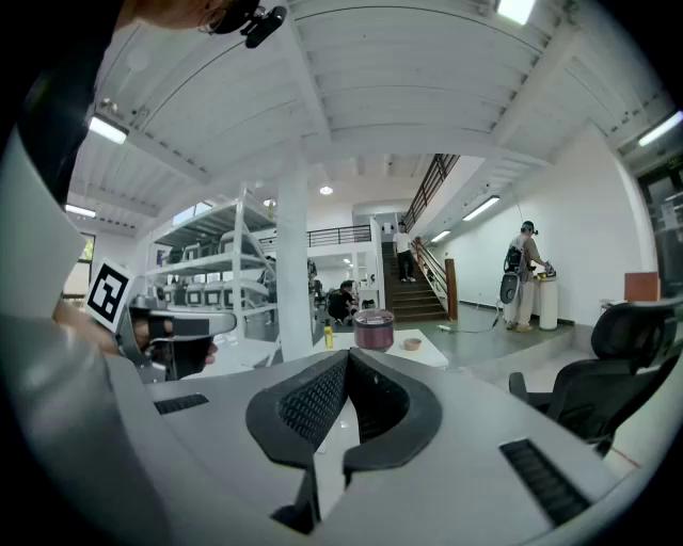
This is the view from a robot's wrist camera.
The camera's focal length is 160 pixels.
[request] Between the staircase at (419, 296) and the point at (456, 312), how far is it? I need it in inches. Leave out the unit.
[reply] 40.1
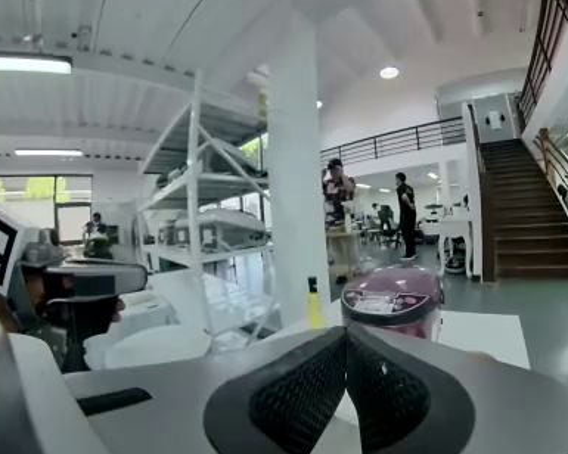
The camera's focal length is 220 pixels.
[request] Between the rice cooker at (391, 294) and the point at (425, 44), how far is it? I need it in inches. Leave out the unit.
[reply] 321.6
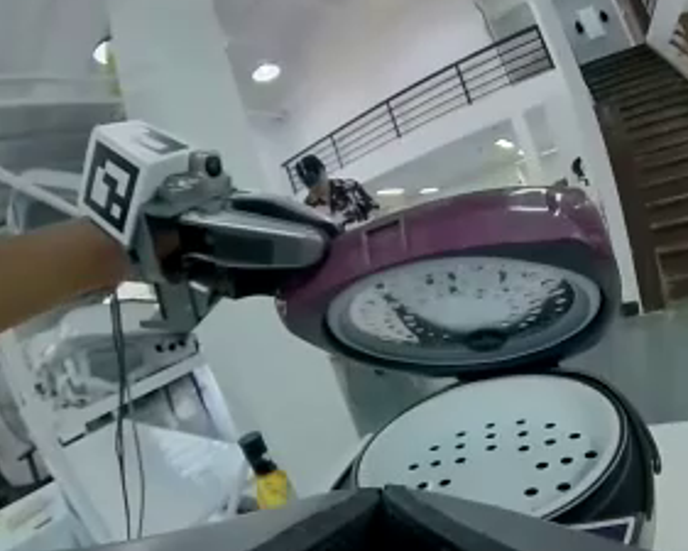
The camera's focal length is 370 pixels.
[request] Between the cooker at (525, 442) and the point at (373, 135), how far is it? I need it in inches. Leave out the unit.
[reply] 286.1
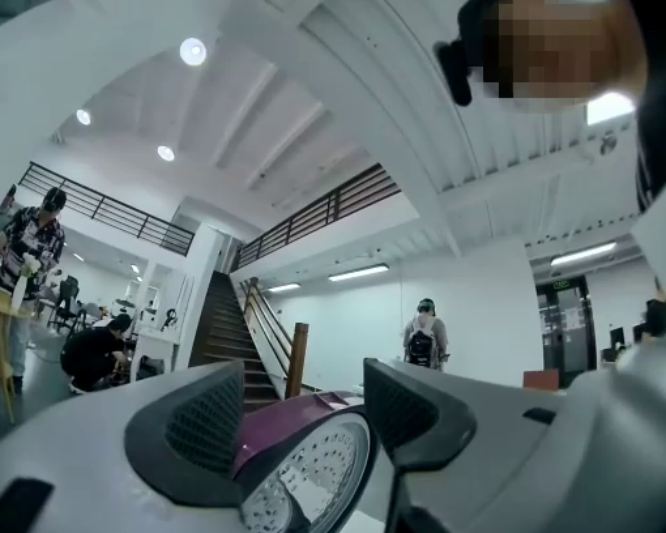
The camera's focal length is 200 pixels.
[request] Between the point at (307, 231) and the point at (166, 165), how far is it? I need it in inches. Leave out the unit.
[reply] 219.8
